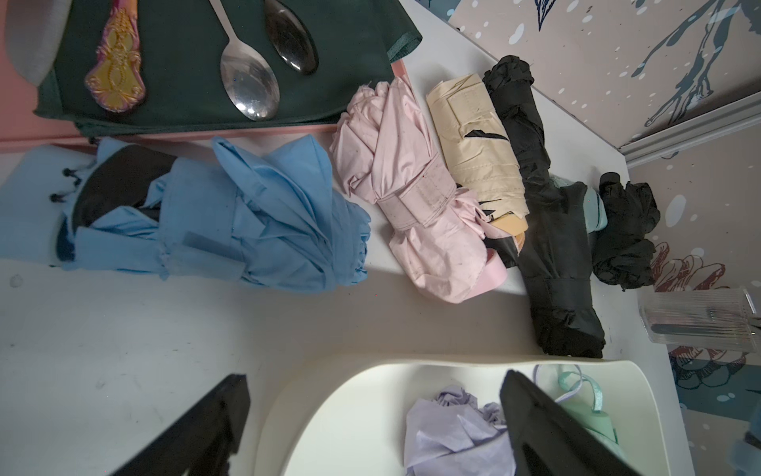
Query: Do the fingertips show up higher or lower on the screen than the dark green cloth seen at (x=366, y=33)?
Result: lower
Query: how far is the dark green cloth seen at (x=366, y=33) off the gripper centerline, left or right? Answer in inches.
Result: left: 0.4 in
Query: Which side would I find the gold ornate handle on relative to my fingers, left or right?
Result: left
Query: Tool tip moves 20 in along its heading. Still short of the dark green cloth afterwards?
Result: no
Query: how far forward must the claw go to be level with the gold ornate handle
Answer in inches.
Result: 4.4 in
